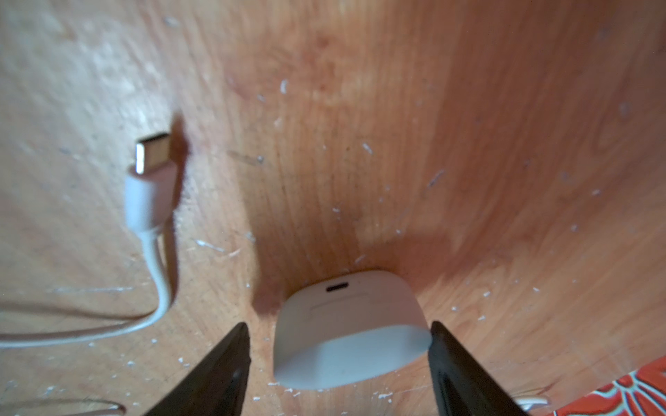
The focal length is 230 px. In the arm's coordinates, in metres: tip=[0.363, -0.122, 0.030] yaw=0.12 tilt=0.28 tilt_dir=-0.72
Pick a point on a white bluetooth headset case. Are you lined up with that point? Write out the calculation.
White bluetooth headset case: at (345, 324)
Going straight down, the gripper lands at: (337, 333)
Error right in the image ≈ 0.002 m
Error up in the image ≈ 0.022 m
Image right, in the arm's axes = (cos(yaw), sin(yaw)) = (cos(0.12), sin(0.12)) = (0.993, 0.120)
Image up, in the arm's axes = (-sin(yaw), cos(yaw)) = (-0.120, 0.993)
Move = error right × image right + error up × image up = 0.002 × (0.993, 0.120) + 0.022 × (-0.120, 0.993) = (-0.001, 0.022) m
Target = tip + move = (0.363, -0.122) + (-0.001, 0.022) = (0.362, -0.100) m
Distance to move = √((-0.001)² + 0.022²) = 0.022 m
Lined up (within 0.02 m)? 0.022 ≥ 0.02, so no
